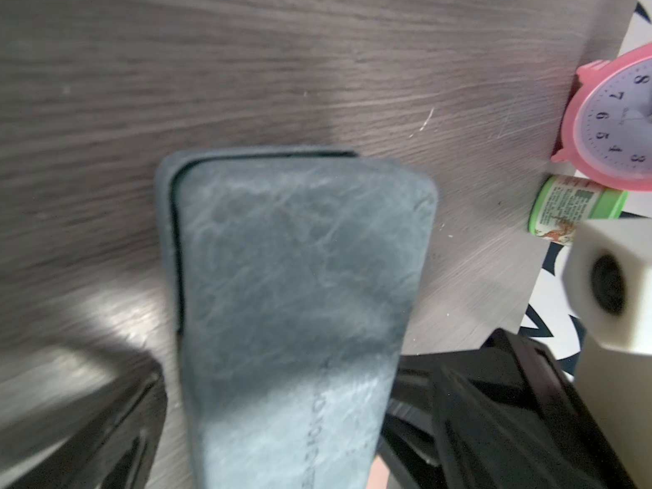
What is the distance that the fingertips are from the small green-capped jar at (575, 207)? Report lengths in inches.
Approximately 12.5 inches.

